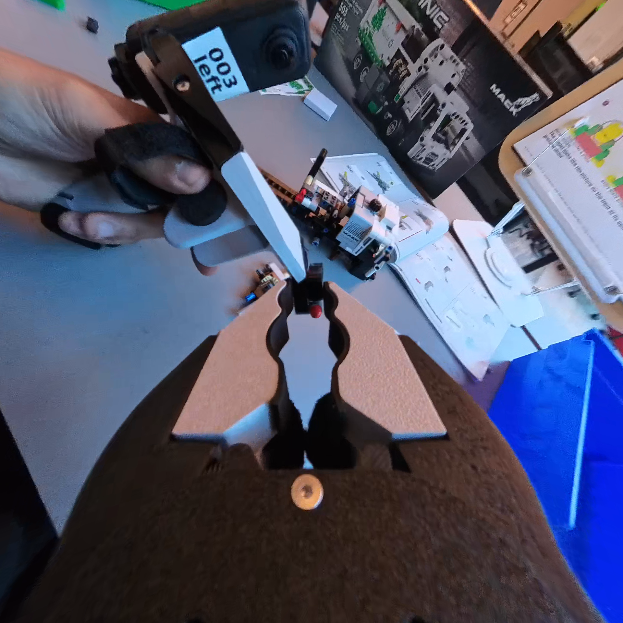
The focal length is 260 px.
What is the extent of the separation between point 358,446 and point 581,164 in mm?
507

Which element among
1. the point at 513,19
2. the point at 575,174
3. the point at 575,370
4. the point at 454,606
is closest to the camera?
the point at 454,606

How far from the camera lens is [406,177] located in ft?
1.629

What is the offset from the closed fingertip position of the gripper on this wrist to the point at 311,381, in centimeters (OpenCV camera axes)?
(0.0, 7.8, 8.5)

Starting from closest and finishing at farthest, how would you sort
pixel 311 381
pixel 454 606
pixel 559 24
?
1. pixel 454 606
2. pixel 311 381
3. pixel 559 24

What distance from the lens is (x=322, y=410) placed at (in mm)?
227

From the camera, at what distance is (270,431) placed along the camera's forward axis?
72 mm

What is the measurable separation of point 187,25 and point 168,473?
0.742 feet

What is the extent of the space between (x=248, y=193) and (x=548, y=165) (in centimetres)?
46.3

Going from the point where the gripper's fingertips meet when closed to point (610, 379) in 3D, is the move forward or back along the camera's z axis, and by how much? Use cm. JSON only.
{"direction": "forward", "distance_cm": 18.2}

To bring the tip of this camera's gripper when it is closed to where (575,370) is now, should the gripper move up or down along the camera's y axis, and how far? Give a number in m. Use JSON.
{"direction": "down", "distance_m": 0.079}

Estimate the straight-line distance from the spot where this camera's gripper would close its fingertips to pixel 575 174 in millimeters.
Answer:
448

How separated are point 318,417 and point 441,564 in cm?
19.0

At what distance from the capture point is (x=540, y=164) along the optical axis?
37.2cm

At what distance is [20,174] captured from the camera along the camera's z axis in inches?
5.56

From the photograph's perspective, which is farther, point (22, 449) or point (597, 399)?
point (597, 399)

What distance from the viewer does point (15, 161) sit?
138 millimetres

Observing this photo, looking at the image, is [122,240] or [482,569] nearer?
[482,569]

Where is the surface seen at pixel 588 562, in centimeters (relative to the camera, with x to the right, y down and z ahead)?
(31.3, 28.4, 29.6)

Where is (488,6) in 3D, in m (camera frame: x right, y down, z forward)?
(1.425, -2.460, 2.105)

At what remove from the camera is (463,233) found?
1.633ft

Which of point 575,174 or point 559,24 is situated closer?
point 575,174

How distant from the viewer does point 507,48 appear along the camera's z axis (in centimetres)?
35.5

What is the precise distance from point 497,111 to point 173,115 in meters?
0.478

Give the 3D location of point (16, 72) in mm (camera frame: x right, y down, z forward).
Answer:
(-131, -106, 116)

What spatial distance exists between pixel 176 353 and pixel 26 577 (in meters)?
0.125

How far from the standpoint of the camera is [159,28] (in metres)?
0.131
